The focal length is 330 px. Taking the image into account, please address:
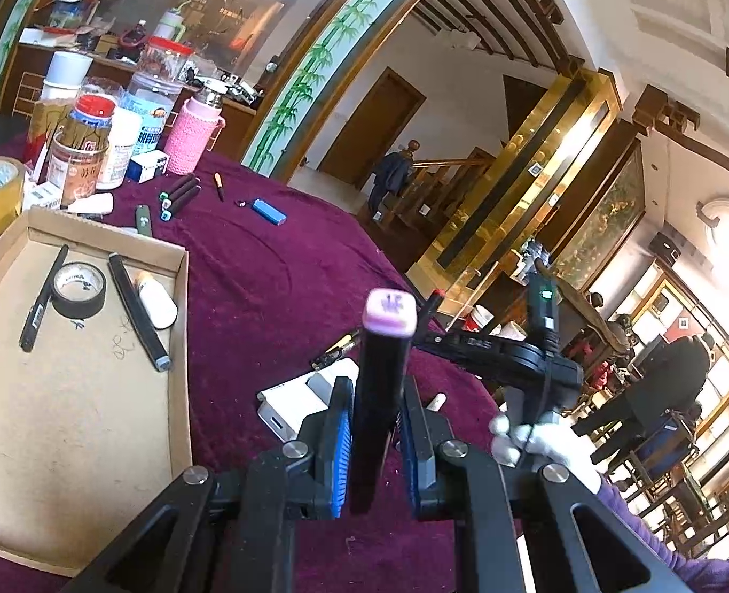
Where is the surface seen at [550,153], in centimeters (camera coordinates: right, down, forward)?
(130.5, -101.8, 189.2)

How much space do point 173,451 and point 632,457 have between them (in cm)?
345.4

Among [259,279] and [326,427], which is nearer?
[326,427]

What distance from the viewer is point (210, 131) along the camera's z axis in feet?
1.65

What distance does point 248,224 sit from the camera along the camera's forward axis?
533 mm

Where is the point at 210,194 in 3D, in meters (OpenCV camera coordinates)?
(-0.284, -0.187, 0.536)

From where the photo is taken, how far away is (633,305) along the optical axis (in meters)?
3.60

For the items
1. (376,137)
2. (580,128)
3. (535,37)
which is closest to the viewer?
(580,128)

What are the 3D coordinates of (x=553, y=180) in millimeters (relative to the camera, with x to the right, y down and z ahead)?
(1385, -861, 2028)

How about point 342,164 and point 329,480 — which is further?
point 342,164

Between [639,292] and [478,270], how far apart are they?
11.073ft

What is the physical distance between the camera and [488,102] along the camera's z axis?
4.48 m

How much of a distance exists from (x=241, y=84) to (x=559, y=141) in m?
2.05

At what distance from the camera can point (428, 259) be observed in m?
2.58

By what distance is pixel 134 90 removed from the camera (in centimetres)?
34.5

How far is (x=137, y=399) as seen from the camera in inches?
7.55

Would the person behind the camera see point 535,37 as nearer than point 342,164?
Yes

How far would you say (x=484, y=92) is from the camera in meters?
4.39

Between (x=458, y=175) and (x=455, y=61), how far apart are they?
2342mm

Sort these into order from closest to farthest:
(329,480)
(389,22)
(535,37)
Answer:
(329,480) → (389,22) → (535,37)

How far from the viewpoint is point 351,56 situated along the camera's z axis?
1.18m

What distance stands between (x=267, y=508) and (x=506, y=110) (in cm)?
586.1

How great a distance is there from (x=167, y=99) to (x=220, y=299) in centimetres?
36.6
